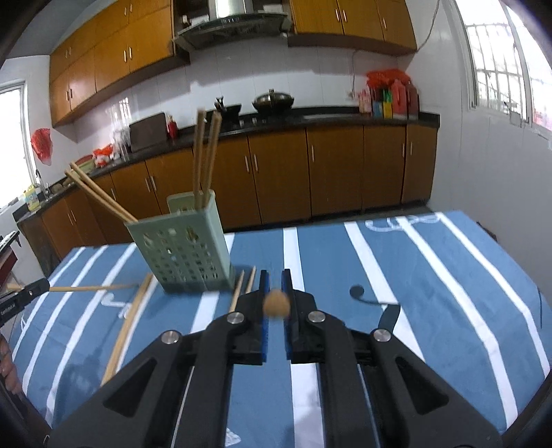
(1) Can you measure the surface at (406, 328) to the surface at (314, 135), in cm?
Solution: 130.8 cm
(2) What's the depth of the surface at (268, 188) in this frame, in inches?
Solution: 57.8 in
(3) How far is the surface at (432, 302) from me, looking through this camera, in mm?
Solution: 234 mm
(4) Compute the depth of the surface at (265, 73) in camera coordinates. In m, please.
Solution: 1.507 m
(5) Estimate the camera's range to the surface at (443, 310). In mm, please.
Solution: 216 mm
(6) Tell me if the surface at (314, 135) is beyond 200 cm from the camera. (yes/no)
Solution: no
